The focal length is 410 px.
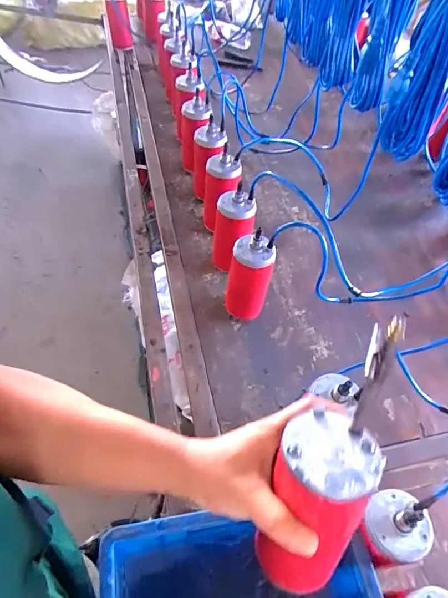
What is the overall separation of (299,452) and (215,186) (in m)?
0.70

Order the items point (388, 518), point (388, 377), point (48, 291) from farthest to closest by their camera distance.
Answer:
1. point (48, 291)
2. point (388, 377)
3. point (388, 518)

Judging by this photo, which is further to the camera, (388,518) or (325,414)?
(388,518)

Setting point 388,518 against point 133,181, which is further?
point 133,181

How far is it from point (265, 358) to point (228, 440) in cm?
41.2

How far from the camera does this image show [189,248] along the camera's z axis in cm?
94.0

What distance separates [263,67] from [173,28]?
35.1 centimetres

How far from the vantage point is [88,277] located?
1.85 m

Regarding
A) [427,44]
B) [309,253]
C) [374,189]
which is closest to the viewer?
[427,44]

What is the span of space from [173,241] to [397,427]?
23.63 inches

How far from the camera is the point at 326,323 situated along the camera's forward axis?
2.746 feet

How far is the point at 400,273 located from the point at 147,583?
2.508 feet

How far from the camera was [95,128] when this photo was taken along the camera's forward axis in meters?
2.14

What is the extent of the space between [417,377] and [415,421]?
85mm

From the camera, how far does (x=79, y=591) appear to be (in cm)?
47.1

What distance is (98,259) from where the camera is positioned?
1.88 meters

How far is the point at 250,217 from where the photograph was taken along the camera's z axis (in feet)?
2.56

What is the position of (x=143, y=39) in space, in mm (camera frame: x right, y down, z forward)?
(-301, -968, 1513)

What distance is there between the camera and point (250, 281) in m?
0.74

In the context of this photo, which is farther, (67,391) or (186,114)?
(186,114)

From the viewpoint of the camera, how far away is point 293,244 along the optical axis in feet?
3.17

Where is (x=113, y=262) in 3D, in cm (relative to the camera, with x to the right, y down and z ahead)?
(-50.9, -17.0, 186.9)

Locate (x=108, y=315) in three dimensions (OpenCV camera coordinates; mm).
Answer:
(-514, 73, 1814)
